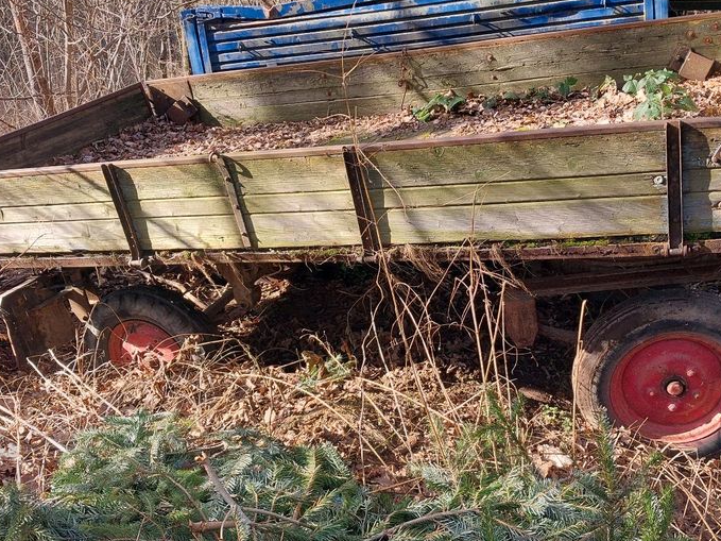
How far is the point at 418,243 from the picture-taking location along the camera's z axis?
3303 millimetres

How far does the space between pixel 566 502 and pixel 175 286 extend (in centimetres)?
283

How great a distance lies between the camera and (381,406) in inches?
152

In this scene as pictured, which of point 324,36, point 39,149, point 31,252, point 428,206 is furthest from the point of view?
point 324,36

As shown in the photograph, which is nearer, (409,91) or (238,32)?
(409,91)

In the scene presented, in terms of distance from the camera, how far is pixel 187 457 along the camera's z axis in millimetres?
2848

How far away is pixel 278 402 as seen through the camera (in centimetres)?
397

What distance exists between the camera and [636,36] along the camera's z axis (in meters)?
4.52

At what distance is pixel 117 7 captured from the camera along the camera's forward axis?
963 cm

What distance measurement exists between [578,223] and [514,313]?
23.9 inches

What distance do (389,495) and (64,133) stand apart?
378 centimetres

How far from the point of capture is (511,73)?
4.90 metres

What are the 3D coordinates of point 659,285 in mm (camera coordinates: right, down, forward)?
(1424, 70, 3322)

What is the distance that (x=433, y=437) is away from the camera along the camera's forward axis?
3342 mm

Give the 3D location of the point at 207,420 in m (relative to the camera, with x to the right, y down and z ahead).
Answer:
(-0.82, 0.81, 3.87)

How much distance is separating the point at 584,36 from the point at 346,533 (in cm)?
363

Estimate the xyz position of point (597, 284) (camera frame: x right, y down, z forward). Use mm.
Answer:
(1144, 67, 3387)

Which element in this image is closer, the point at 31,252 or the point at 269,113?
the point at 31,252

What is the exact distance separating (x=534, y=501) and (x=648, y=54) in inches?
127

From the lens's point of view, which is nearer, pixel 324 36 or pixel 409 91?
pixel 409 91

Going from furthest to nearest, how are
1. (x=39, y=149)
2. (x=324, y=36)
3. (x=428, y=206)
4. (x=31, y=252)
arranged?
(x=324, y=36) → (x=39, y=149) → (x=31, y=252) → (x=428, y=206)

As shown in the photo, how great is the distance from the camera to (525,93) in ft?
15.9

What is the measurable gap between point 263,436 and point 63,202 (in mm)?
1713
